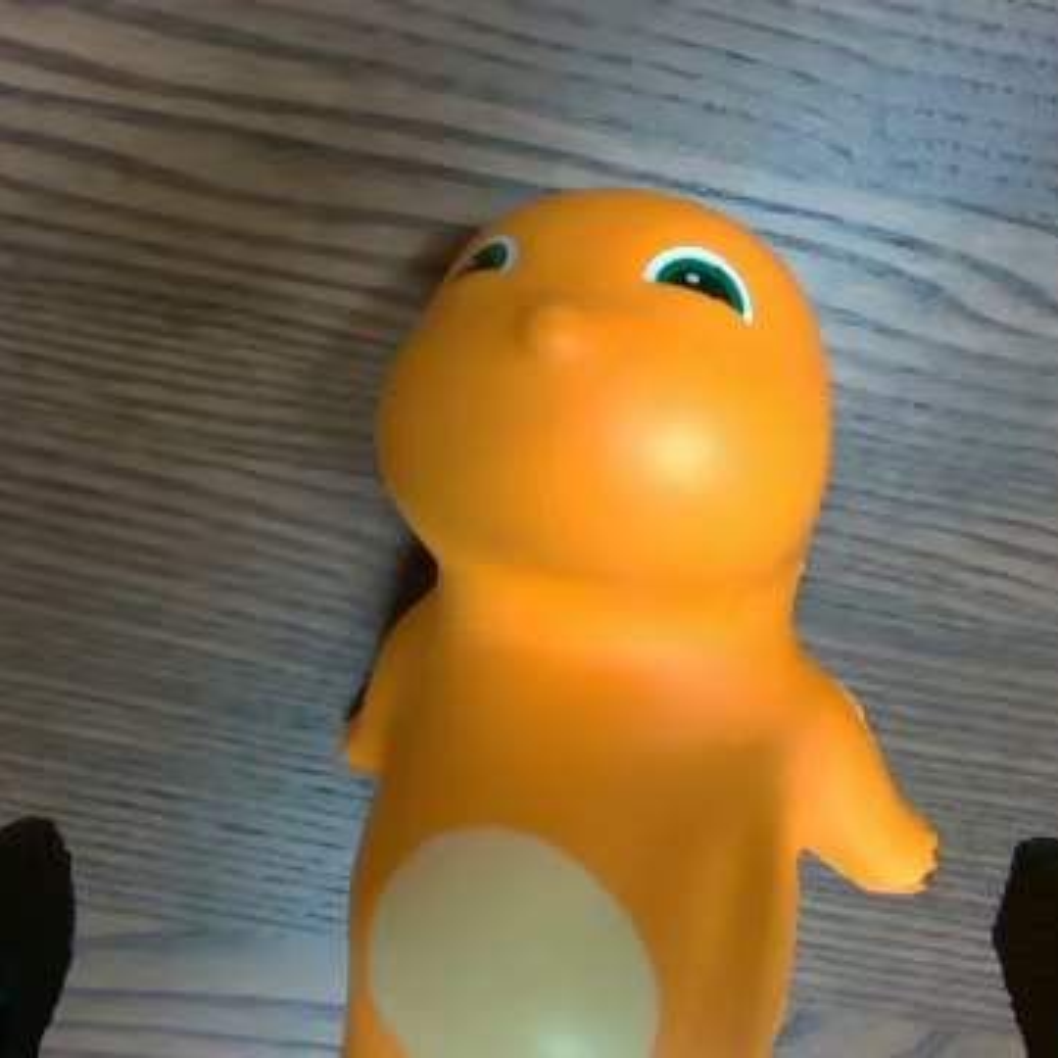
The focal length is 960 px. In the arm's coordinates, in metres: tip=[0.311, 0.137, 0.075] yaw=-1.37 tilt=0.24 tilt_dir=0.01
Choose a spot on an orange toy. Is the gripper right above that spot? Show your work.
Orange toy: pixel (612, 739)
Where the gripper would land: (524, 760)
Offset right in the picture ≈ 0.011 m
Offset up in the picture ≈ 0.003 m
Picture right, in the arm's axes = (cos(yaw), sin(yaw)) = (cos(-1.37), sin(-1.37)) = (0.199, -0.980)
Picture up, in the arm's axes = (-sin(yaw), cos(yaw)) = (0.980, 0.199)
Move = offset right × picture right + offset up × picture up = 0.011 × (0.199, -0.980) + 0.003 × (0.980, 0.199) = (0.005, -0.010) m
Target = tip + move = (0.311, 0.137) + (0.005, -0.010) = (0.316, 0.127) m
Length of the move = √(0.005² + (-0.010)²) = 0.011 m
Lined up (within 0.02 m)? 0.011 < 0.02, so yes
